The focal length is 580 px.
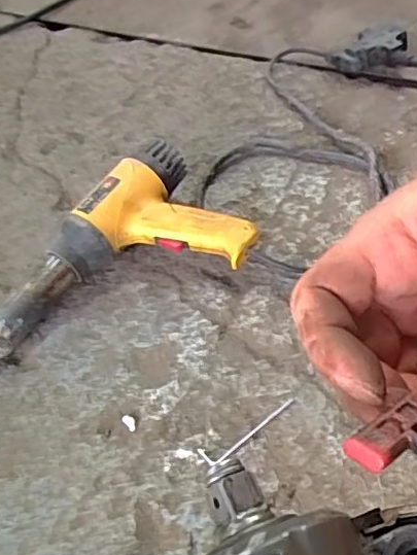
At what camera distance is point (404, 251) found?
205 millimetres

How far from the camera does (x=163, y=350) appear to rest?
1.657 feet

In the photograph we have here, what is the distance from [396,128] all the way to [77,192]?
1.255ft

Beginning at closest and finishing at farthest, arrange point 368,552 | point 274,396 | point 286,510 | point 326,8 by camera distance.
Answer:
point 368,552
point 286,510
point 274,396
point 326,8

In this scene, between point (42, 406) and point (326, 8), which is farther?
point (326, 8)

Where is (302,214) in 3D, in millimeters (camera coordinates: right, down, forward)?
(98, -65, 607)

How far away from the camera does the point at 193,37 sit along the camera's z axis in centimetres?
88.9

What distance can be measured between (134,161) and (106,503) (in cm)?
31.8

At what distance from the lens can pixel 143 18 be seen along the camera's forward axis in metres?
0.925

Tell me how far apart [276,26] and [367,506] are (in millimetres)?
711

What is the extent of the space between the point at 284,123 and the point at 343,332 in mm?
574

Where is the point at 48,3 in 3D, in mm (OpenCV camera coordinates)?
(-262, -449, 1002)

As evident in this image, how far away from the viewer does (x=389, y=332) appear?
21.2 centimetres

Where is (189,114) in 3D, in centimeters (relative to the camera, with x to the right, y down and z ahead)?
(-2.3, -20.3, 74.6)

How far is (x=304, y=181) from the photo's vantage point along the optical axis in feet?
2.099

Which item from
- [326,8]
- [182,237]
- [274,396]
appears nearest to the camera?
[274,396]

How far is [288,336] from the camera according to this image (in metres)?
0.505

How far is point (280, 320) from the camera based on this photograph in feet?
1.700

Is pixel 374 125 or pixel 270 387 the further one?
pixel 374 125

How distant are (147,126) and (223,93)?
0.375 feet

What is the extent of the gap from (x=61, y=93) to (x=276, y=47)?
11.97 inches

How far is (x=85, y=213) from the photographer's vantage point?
0.544m

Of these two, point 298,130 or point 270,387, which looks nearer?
point 270,387
